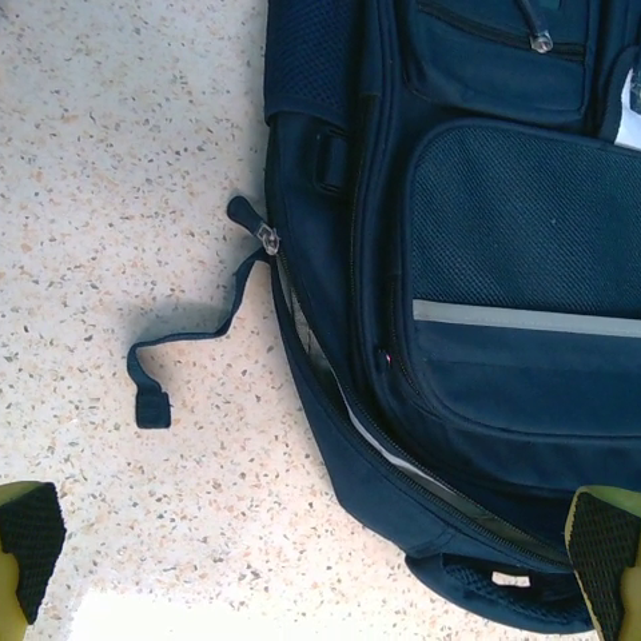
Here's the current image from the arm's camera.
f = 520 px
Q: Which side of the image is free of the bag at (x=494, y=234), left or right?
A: left
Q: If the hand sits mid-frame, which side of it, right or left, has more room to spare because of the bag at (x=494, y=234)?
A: left
